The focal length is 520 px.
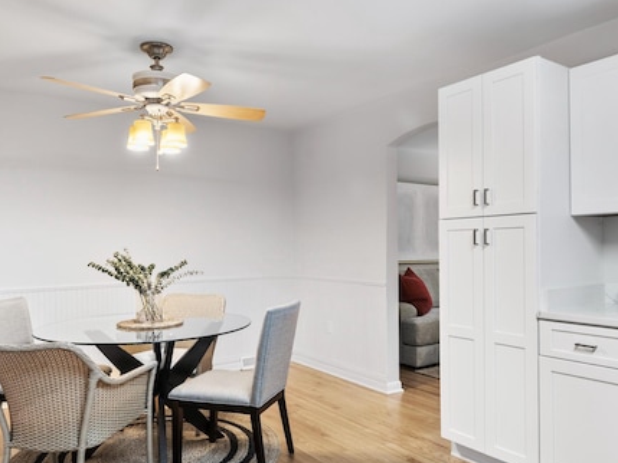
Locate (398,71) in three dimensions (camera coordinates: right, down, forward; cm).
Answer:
(62, -111, 363)

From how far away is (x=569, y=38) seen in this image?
2.97m

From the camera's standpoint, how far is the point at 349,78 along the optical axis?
3.80 m

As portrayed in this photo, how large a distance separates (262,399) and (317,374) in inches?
89.5

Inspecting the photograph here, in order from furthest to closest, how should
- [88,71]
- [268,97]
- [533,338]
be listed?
[268,97]
[88,71]
[533,338]

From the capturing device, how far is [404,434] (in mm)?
3248

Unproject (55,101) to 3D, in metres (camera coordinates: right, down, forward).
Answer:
(-2.04, -1.05, 4.27)

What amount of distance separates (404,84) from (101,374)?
292 cm

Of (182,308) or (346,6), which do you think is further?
(182,308)

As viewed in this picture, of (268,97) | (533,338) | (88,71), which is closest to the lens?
(533,338)

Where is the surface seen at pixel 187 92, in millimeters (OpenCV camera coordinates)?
(-616, -708, 2692)

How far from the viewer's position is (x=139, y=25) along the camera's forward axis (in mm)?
2860

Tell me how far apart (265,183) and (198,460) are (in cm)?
305

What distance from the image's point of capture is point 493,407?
2.66m

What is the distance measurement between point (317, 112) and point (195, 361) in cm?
269

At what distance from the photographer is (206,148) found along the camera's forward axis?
499 centimetres

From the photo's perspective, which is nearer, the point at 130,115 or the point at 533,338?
the point at 533,338

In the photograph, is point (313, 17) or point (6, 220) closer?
point (313, 17)

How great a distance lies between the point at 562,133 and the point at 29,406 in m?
2.78

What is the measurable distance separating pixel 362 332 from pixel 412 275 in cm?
119

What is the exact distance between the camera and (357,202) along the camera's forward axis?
15.0 feet

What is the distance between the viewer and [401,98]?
4097 millimetres

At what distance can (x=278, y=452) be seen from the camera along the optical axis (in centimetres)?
298
